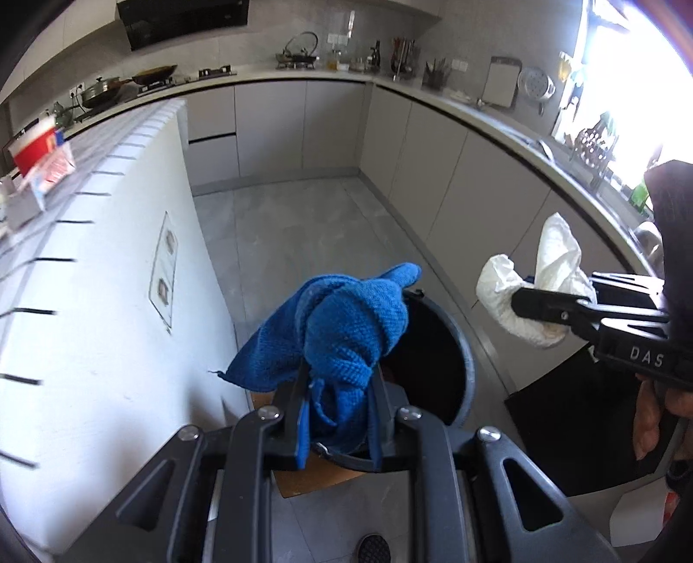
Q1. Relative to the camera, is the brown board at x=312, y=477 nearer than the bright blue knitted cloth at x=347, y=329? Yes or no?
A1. No.

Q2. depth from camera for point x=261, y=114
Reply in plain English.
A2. Somewhere near 129 centimeters.

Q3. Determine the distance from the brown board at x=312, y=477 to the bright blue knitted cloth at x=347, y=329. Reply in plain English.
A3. About 43 centimeters apart.

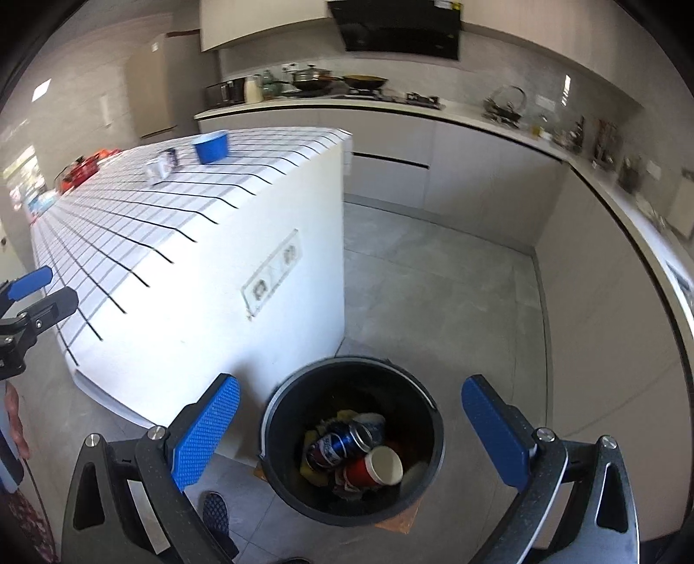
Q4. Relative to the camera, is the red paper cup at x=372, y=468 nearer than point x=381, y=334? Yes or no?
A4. Yes.

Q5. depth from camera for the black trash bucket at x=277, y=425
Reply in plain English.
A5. Somewhere near 34 centimeters.

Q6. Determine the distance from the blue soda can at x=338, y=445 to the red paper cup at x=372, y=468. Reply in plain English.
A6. About 7 centimeters apart.

